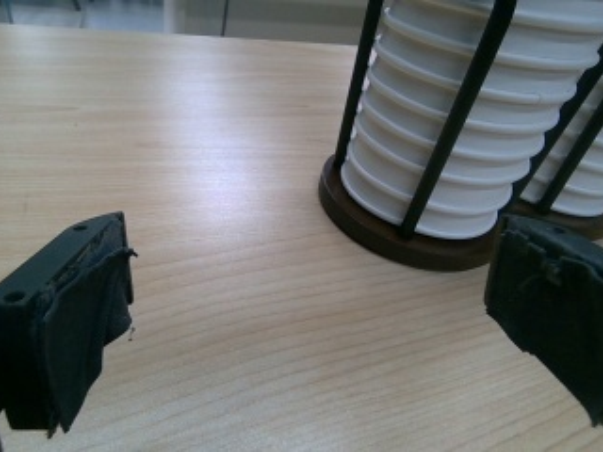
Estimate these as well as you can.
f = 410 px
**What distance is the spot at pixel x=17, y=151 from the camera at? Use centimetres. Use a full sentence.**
From where the picture was taken, the spot at pixel x=17, y=151 is about 21.7 centimetres away.

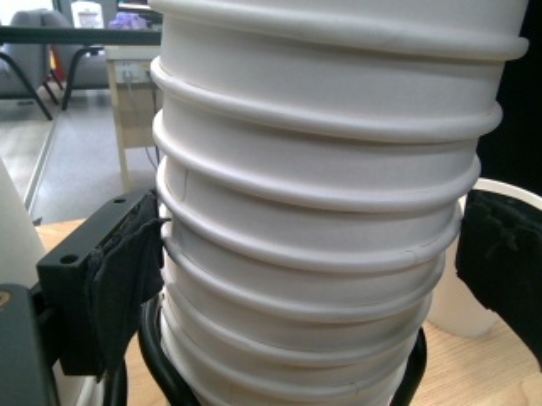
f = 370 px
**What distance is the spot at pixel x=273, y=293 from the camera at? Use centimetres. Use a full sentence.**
From where the picture was taken, the spot at pixel x=273, y=293 is about 6.9 centimetres away.

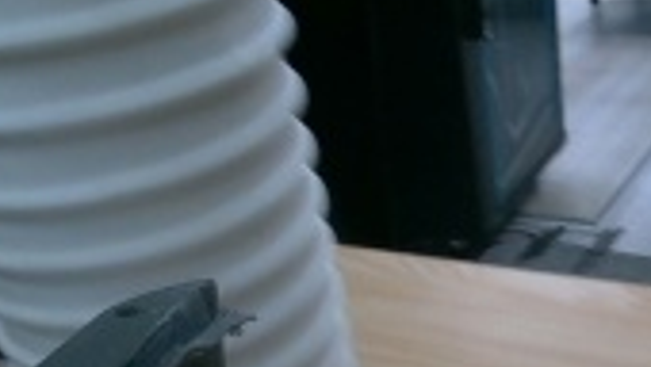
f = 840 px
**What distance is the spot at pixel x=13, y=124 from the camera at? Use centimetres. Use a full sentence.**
From where the picture was taken, the spot at pixel x=13, y=124 is about 17.7 centimetres away.

